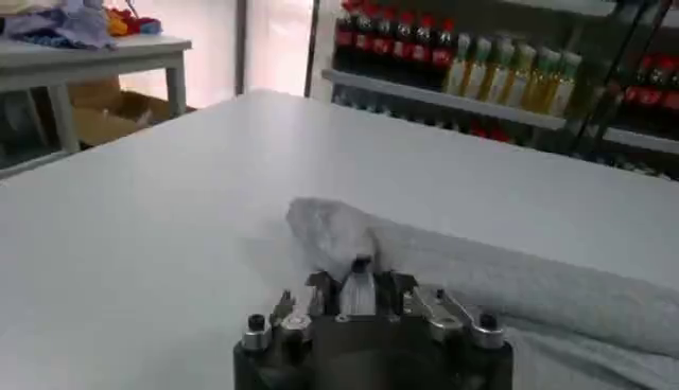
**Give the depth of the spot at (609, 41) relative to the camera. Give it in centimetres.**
103.7

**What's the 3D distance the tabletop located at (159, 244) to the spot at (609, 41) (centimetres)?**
132.6

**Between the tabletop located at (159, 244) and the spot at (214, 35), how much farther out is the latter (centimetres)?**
178.3

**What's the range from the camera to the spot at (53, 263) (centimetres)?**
19.7

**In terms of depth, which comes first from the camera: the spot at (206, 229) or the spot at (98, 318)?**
spot at (98, 318)

